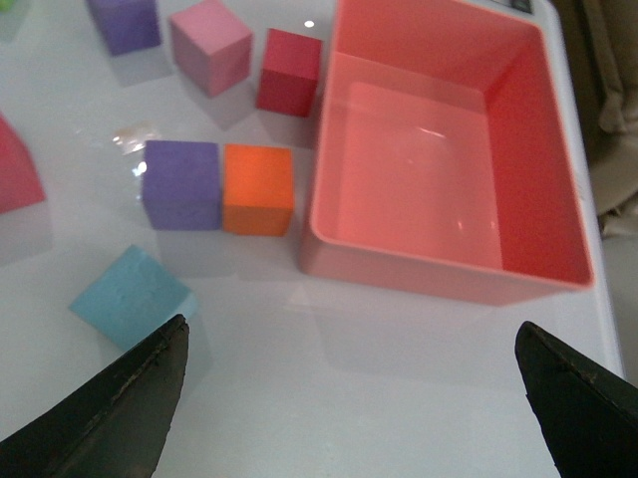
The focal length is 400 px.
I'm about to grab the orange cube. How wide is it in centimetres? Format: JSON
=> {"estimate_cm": 5.9}
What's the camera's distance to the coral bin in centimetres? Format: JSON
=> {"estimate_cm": 45.7}
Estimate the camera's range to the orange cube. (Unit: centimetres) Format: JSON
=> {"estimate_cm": 34.3}
